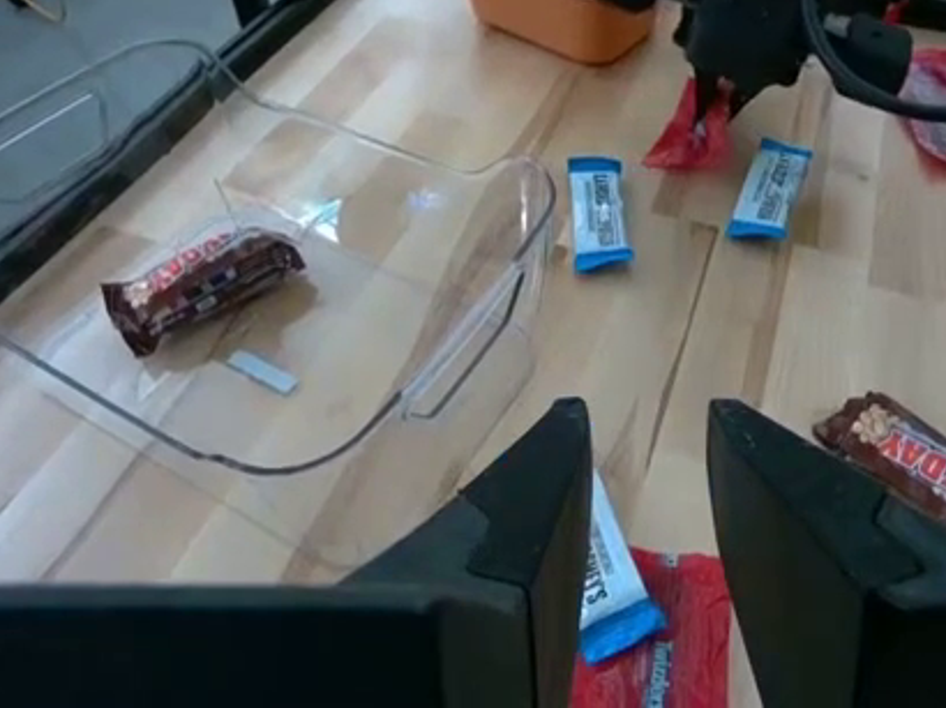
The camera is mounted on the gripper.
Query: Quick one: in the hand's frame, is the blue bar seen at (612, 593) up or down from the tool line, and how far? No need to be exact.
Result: Down: 15 centimetres.
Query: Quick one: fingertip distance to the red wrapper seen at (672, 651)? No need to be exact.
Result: 21 centimetres.
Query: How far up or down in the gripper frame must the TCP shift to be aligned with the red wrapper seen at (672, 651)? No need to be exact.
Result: Down: 17 centimetres.
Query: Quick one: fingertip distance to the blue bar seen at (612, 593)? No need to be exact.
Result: 20 centimetres.
